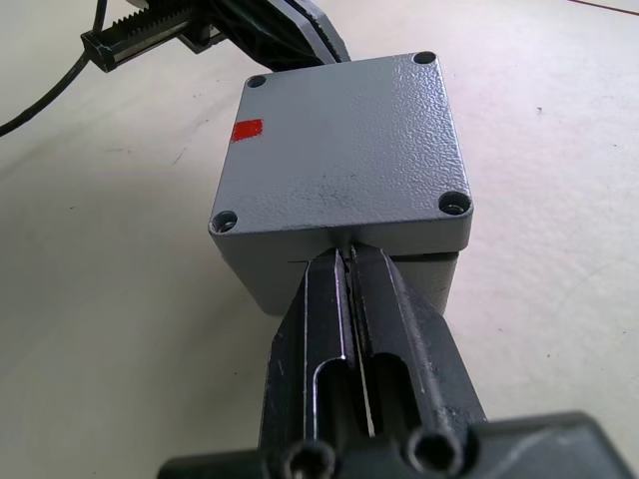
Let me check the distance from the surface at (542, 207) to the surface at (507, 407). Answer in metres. 0.082 metres
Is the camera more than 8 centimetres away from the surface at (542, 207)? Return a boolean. True
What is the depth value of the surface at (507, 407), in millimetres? 122 millimetres
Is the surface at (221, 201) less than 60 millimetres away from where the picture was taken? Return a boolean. False
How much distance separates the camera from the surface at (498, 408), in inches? 4.8 inches
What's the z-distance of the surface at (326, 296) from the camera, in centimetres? 8.0 centimetres
